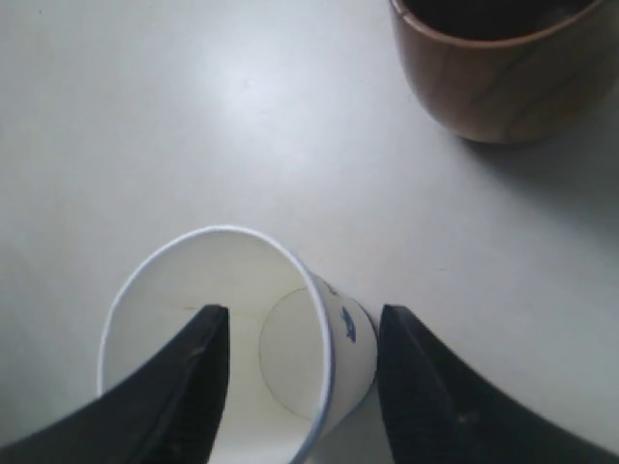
In the approach direction, what's the distance between the fingertips and the brown wooden cup seen at (x=503, y=81) in mm? Answer: 39 mm.
In the approach direction, what's the distance between the fingertips and the white paper cup seen at (x=185, y=291) in mm? Answer: 43 mm.
You're looking through the wrist camera. How would you move to aim straight at the brown wooden cup seen at (x=503, y=81) in mm? Answer: It needs 57 mm to the right and 59 mm up.
For the next grasp on the white paper cup seen at (x=185, y=291), shift left or shift right? Answer: That's left.
